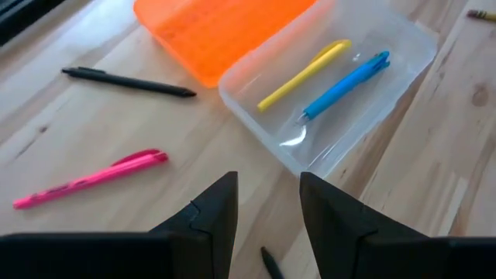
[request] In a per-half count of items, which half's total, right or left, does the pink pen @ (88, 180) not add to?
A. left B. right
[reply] B
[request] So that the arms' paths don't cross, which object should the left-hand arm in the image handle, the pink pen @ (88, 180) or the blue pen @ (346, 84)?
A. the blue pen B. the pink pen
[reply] B
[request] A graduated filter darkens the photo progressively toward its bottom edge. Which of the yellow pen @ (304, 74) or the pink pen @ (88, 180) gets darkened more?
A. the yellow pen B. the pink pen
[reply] B
